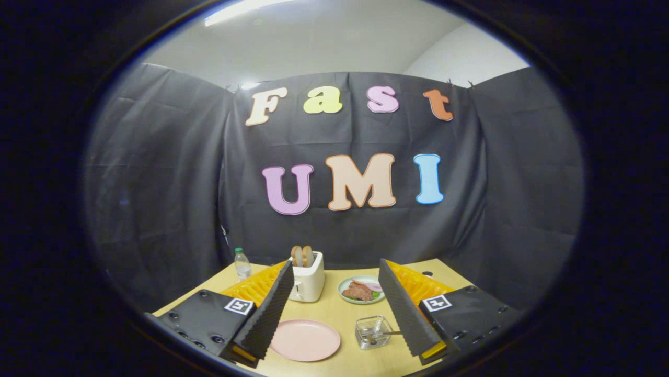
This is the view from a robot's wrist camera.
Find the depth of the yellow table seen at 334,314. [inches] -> 17.5
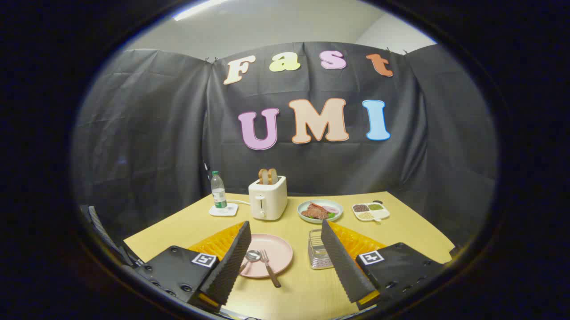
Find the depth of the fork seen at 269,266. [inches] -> 11.8
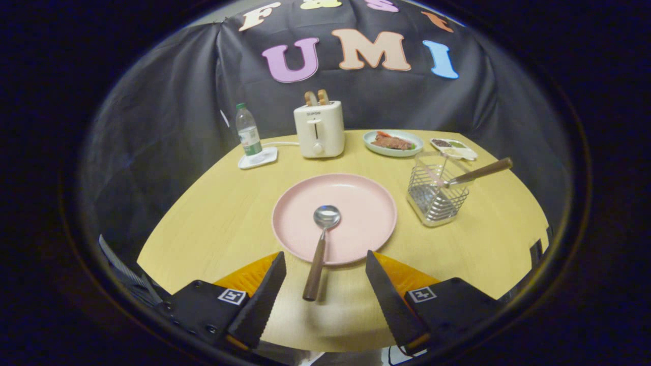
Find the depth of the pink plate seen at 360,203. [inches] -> 12.0
